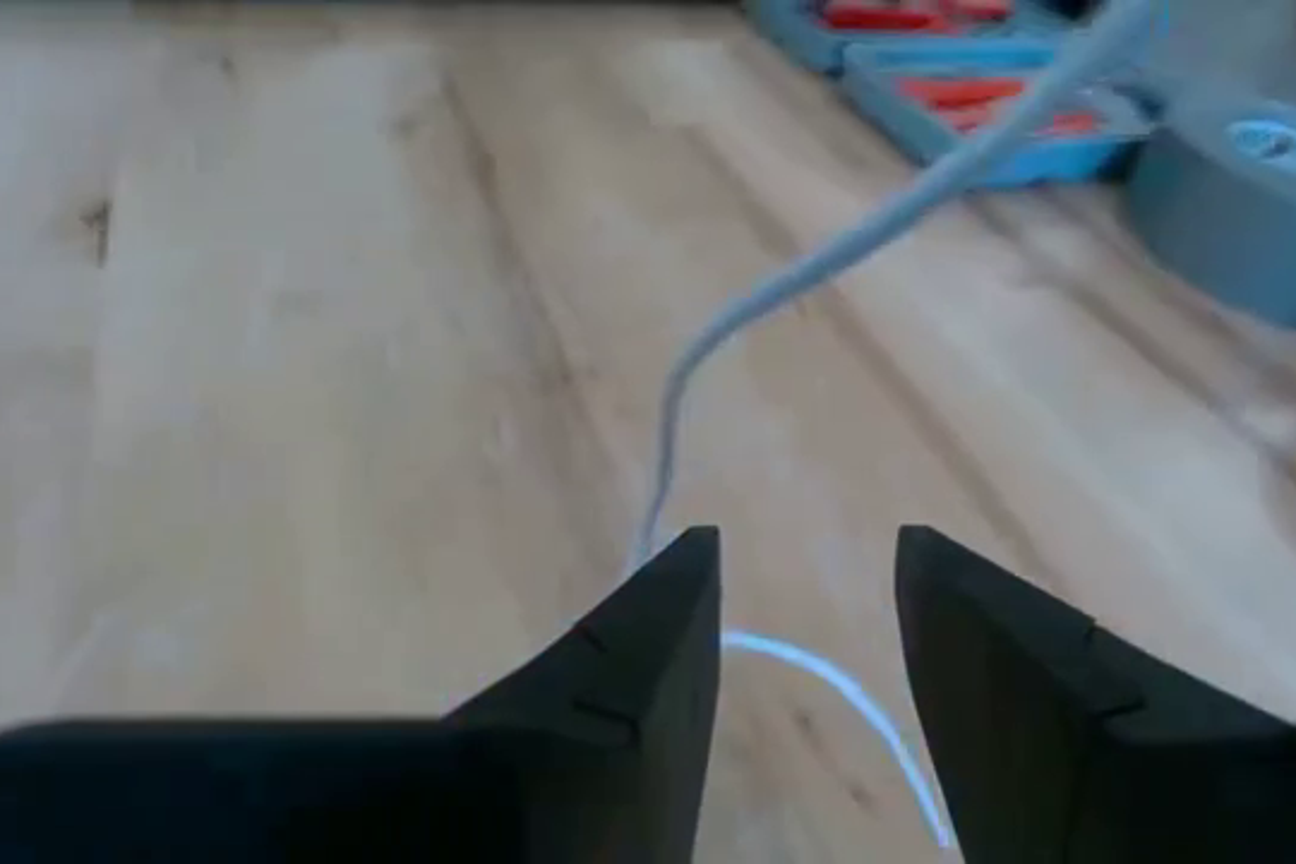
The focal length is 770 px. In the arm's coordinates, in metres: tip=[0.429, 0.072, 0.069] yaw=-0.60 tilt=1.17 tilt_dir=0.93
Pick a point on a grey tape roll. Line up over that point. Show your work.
Grey tape roll: at (1282, 212)
Spot straight below the gripper: (753, 783)
Gap right in the picture ~ 0.219 m
Gap up in the picture ~ 0.225 m
Picture right, in the arm's axes = (cos(yaw), sin(yaw)) = (cos(-0.60), sin(-0.60)) = (0.825, -0.565)
Picture up, in the arm's axes = (-sin(yaw), cos(yaw)) = (0.565, 0.825)
Move = gap right * picture right + gap up * picture up = 0.219 * (0.825, -0.565) + 0.225 * (0.565, 0.825) = (0.308, 0.062) m
New position = tip + move = (0.429, 0.072) + (0.308, 0.062) = (0.737, 0.134) m
Length of the move = sqrt(0.308**2 + 0.062**2) = 0.314 m
Already lined up (within 0.02 m)? 0.314 >= 0.02, so no
